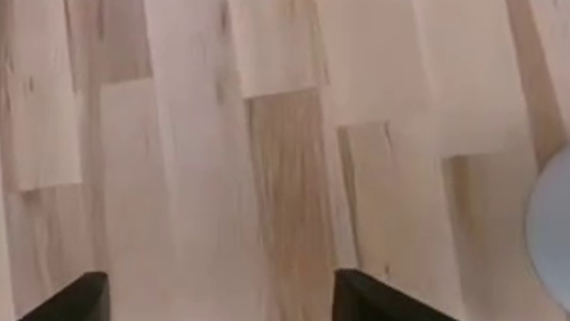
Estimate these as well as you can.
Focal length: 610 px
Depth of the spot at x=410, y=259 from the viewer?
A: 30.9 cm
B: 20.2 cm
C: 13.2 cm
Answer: A
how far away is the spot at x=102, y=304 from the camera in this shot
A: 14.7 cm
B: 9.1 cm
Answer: B
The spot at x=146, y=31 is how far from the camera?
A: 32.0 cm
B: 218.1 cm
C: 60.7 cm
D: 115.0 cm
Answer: A
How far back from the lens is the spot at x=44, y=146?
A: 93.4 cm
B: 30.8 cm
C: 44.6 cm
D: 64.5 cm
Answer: B
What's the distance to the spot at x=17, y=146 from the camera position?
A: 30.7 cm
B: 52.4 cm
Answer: A
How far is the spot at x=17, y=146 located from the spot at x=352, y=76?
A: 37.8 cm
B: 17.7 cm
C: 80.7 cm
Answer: B
